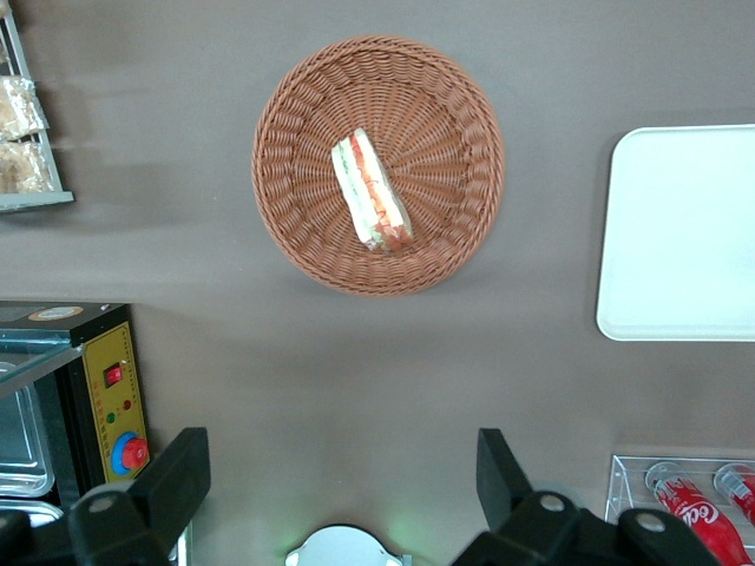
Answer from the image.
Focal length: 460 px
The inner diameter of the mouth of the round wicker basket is 27.6 cm.
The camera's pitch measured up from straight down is 15°.
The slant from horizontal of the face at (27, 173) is 16°.
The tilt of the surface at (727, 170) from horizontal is 0°.
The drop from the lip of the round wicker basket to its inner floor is 4.6 cm.
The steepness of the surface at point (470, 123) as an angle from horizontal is 54°.
